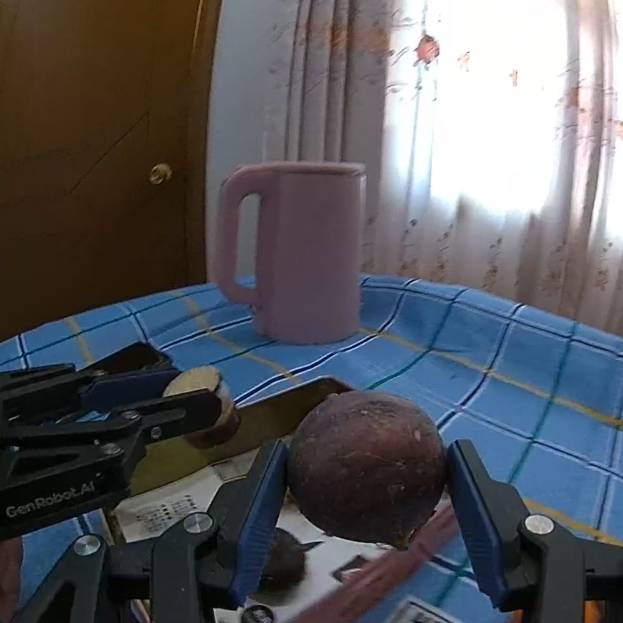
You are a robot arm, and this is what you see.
[INFO] camera proximity the round dark purple fruit seen at [365, 464] vs the pink jug: the round dark purple fruit
[INFO] breadth of the round dark purple fruit seen at [365, 464]: 45 mm
